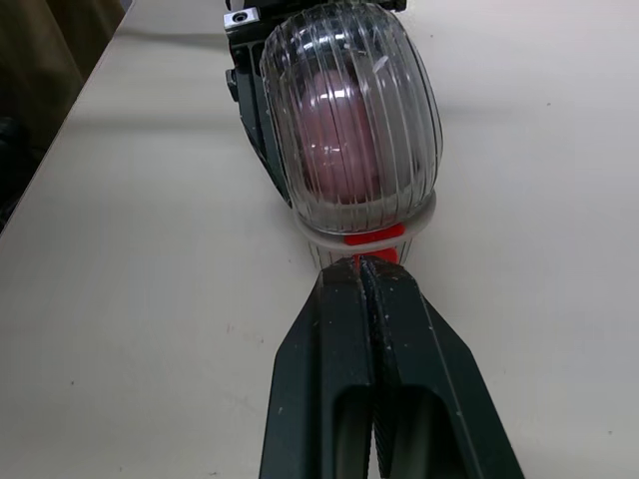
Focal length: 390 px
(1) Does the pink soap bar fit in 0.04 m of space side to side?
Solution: yes
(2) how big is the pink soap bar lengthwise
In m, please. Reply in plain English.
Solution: About 0.036 m.
